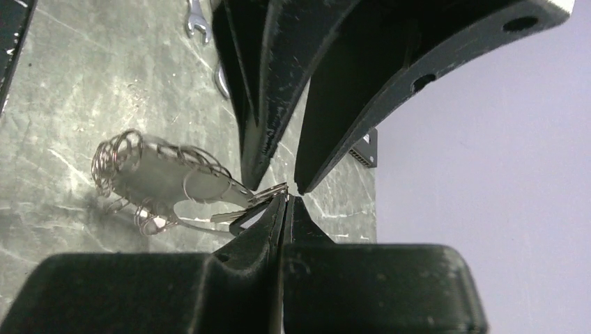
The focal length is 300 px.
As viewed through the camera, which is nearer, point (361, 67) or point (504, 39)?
point (504, 39)

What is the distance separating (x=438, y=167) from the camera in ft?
2.34

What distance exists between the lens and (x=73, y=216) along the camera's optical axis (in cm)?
23.3

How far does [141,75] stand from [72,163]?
10.5 cm

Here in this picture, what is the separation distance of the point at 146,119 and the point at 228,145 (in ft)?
0.34

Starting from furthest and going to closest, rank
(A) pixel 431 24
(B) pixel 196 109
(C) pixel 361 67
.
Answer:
(B) pixel 196 109, (C) pixel 361 67, (A) pixel 431 24

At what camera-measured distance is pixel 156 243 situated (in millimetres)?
285

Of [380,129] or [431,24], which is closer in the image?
[431,24]

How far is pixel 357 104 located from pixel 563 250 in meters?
0.66

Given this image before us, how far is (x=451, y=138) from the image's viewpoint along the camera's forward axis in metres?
0.71

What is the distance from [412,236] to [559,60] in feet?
1.58

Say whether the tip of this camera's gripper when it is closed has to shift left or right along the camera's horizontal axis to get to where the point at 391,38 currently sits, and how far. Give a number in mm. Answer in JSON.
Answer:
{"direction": "right", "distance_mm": 36}

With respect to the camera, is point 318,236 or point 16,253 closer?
point 318,236

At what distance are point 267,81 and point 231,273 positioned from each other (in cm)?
6.4

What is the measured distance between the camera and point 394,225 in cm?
73.9

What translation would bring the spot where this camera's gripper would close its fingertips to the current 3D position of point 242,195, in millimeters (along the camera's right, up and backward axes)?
(-25, 3, -9)

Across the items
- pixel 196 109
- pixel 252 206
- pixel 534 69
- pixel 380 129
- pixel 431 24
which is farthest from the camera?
pixel 380 129

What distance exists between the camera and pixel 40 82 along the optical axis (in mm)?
226

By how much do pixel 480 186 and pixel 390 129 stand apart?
25.7 centimetres

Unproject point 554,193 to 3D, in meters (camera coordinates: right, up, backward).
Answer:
(0.490, -0.055, -0.578)

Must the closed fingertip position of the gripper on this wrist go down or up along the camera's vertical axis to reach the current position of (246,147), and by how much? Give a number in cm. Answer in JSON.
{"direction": "up", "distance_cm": 2.7}

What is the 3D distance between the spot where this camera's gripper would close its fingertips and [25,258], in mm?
199

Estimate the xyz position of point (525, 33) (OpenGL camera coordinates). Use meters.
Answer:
(0.064, 0.038, -0.085)

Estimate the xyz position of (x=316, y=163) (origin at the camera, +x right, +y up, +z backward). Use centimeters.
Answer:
(0.7, 0.1, -14.2)

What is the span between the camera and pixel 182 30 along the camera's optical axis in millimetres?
339

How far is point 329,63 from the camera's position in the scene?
130mm

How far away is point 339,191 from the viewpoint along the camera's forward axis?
608 millimetres
